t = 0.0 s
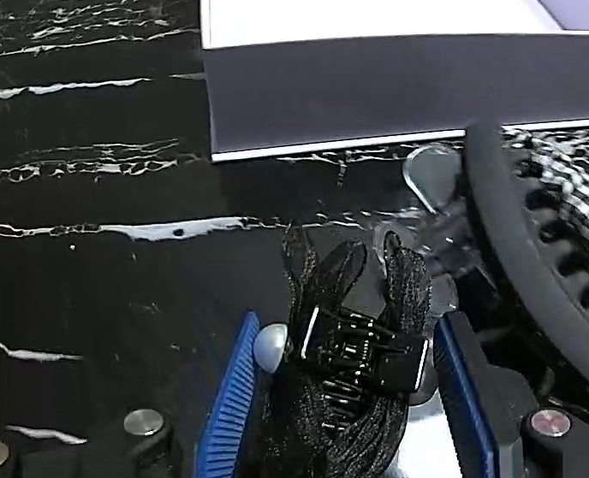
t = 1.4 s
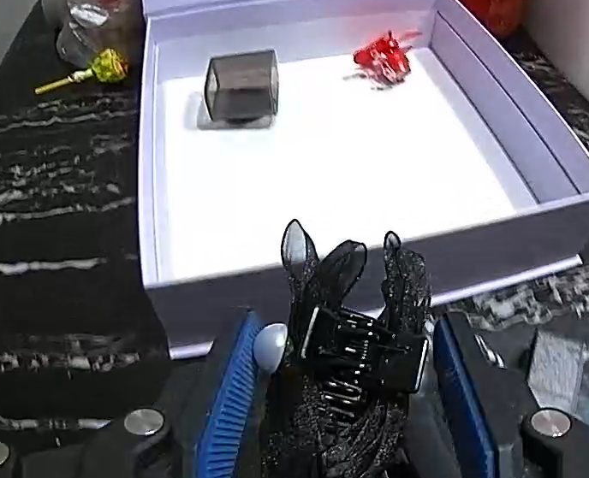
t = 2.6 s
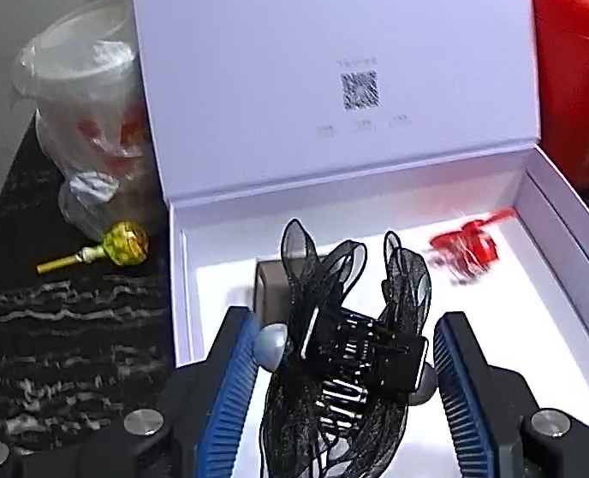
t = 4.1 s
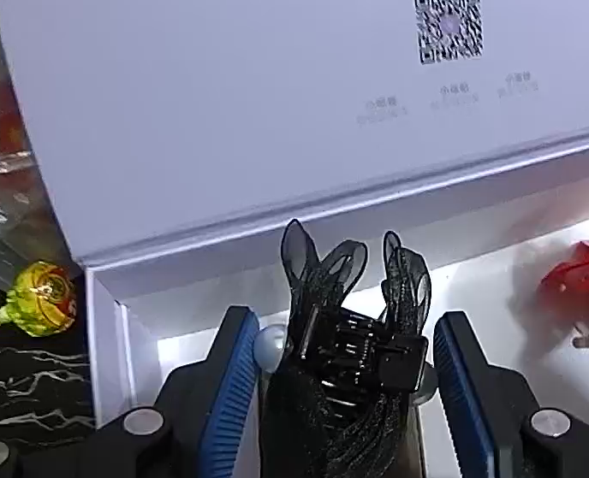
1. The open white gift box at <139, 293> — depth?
approx. 15.4 cm
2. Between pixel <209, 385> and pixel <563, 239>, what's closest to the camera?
pixel <209, 385>
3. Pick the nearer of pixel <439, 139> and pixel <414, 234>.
pixel <439, 139>
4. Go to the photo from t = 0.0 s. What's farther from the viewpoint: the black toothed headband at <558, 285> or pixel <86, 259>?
pixel <86, 259>
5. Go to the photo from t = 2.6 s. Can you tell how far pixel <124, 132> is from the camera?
approx. 28.2 cm
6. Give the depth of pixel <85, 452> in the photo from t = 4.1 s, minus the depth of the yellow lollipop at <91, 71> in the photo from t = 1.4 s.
-29.6 cm
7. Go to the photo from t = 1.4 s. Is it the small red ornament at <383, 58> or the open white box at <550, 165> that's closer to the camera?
the open white box
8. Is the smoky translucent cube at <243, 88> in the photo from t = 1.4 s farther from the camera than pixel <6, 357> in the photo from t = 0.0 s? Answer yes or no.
yes
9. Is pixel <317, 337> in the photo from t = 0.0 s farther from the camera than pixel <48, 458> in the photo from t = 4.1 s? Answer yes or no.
yes
